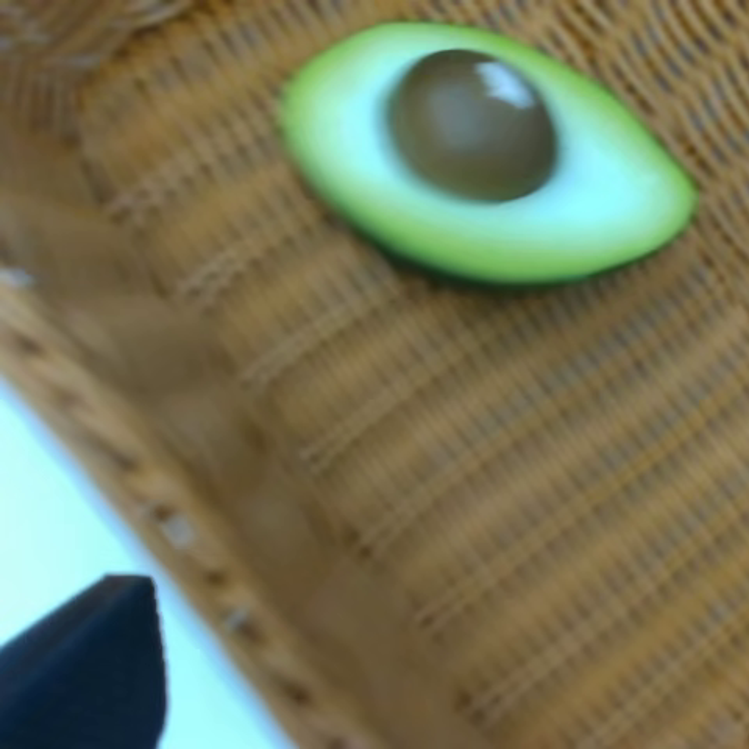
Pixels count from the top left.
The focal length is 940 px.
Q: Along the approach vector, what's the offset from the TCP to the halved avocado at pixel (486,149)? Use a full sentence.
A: The forward offset of the halved avocado at pixel (486,149) from the gripper's fingertips along the tool axis is 9.8 centimeters.
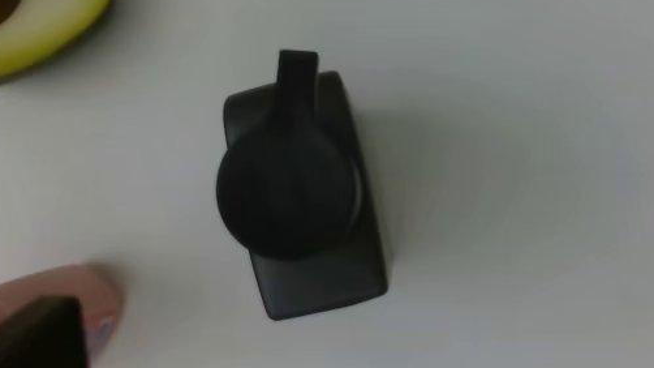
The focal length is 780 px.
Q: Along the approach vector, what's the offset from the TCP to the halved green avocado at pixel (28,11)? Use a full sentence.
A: The forward offset of the halved green avocado at pixel (28,11) from the gripper's fingertips along the tool axis is 18.3 centimeters.
